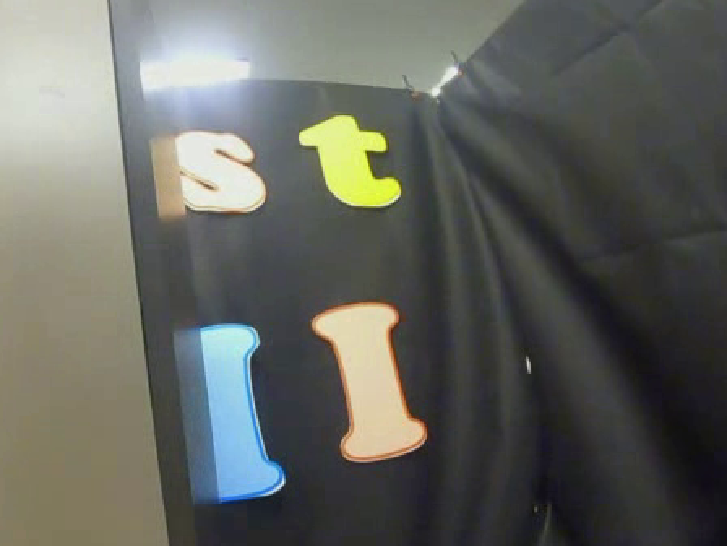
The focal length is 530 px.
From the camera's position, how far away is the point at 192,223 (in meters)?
0.853

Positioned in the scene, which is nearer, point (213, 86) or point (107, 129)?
point (107, 129)

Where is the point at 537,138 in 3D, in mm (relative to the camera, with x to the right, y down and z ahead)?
(328, -280, 871)

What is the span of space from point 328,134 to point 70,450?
0.979 m

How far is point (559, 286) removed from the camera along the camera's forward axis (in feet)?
2.784

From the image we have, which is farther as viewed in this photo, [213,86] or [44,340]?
[213,86]

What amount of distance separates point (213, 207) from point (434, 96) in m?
0.691

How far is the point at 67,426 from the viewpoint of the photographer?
210 millimetres

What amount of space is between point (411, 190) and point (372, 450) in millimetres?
604

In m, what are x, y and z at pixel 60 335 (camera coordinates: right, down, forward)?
(-0.147, 0.031, 0.220)

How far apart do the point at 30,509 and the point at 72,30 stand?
0.334m

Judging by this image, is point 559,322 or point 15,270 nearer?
point 15,270

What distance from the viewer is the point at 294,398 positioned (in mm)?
795

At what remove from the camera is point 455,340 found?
960 mm

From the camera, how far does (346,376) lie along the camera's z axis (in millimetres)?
849

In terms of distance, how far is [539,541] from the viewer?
79.9 cm

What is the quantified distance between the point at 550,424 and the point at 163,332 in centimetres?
78.7

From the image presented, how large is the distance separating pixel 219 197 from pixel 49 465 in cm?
74.4

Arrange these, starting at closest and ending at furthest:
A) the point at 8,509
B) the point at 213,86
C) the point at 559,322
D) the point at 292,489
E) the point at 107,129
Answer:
the point at 8,509 → the point at 107,129 → the point at 292,489 → the point at 559,322 → the point at 213,86

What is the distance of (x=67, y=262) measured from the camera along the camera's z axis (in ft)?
0.754

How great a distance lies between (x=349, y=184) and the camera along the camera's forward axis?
1.041 m

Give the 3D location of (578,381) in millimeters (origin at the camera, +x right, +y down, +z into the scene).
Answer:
(366, 168, 792)

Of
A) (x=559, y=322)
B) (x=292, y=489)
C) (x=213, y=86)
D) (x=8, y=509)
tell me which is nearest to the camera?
(x=8, y=509)
